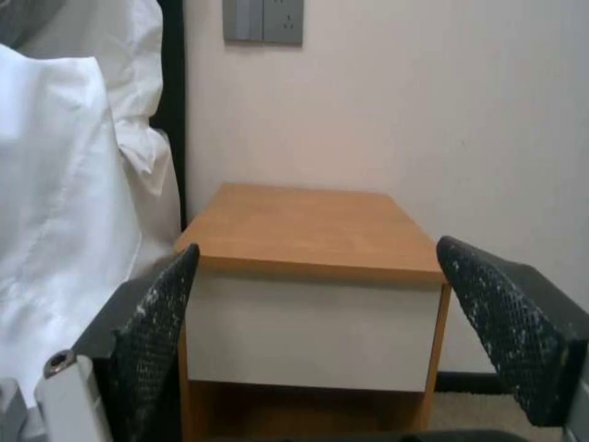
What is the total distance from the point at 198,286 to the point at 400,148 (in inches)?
21.06

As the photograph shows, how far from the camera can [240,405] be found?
2.319 ft

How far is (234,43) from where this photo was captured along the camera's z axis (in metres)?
0.650

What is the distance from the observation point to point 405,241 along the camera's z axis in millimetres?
486

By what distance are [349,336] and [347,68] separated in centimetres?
45.2

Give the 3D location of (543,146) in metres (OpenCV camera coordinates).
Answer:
(0.617, -0.146, 0.731)

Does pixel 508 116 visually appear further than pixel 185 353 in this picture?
Yes

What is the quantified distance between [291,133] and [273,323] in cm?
37.8

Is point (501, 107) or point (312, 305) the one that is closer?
point (312, 305)

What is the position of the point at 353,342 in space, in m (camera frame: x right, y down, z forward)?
(0.088, 0.131, 0.446)

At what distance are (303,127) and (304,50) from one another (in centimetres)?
12.6

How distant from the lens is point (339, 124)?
701 millimetres

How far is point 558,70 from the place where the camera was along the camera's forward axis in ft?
2.258

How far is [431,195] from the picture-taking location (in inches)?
29.68

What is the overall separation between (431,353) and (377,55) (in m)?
0.483

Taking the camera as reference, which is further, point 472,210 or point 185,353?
point 472,210

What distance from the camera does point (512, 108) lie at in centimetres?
70.7

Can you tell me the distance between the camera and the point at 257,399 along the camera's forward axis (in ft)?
2.372

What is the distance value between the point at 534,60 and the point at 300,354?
2.401 ft

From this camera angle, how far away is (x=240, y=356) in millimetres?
450

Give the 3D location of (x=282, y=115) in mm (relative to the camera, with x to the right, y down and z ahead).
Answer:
(-27, -190, 692)
